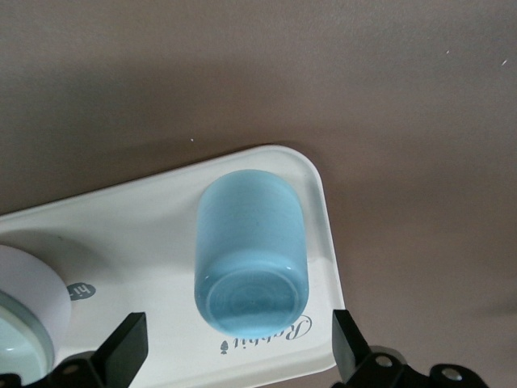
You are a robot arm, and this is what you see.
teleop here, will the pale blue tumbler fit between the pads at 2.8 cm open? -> no
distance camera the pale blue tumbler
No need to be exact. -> Depth: 14 cm.
